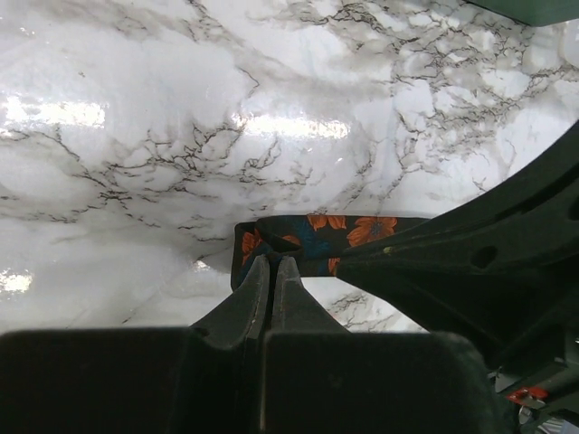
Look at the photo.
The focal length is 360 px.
The spot at pixel x=339, y=88 or the spot at pixel x=29, y=175: which one is nearer the camera?
The spot at pixel x=29, y=175, I think.
depth from camera for the spot at pixel x=547, y=373
[centimeters]
Approximately 11.5 cm.
Let me know the depth of the spot at pixel x=533, y=272. [centimeters]
Around 10.8 cm.
